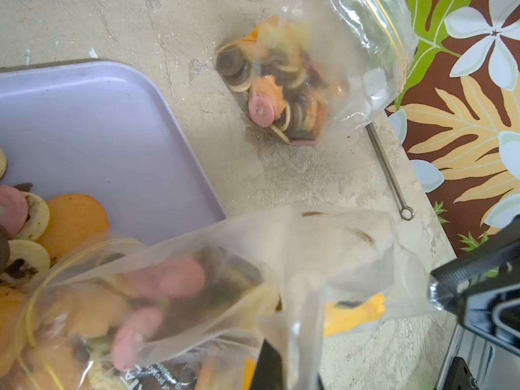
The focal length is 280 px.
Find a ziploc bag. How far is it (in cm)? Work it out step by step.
Pixel: (320, 67)
Edges: (284, 4), (393, 99)
Span in pixels = √((393 − 284)² + (99 − 4)²) = 145 px
Physical span ≈ 13.4 cm
Depth = focal length × physical span / span in pixels = 280 × 13.4 / 145 = 25.9 cm
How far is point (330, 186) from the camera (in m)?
0.354
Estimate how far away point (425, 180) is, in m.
0.564
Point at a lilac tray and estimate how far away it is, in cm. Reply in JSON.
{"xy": [82, 124], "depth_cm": 20.3}
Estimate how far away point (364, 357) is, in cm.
30.5
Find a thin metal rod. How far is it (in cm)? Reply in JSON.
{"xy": [406, 213], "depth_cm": 44.1}
